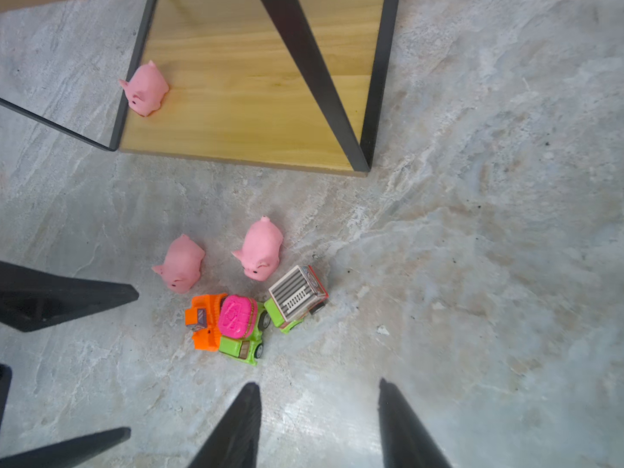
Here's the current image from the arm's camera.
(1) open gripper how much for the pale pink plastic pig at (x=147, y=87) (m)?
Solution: approximately 0.041 meters
